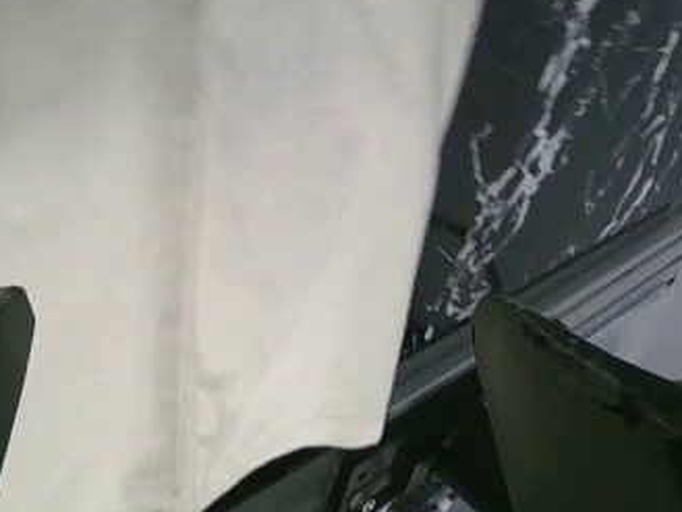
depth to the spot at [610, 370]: 4.3 in
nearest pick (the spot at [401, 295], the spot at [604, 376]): The spot at [604, 376]
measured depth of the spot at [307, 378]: 12.7 in
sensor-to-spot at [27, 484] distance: 9.5 in
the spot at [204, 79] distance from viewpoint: 8.2 in
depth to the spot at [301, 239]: 10.4 in
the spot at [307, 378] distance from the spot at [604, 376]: 8.7 in
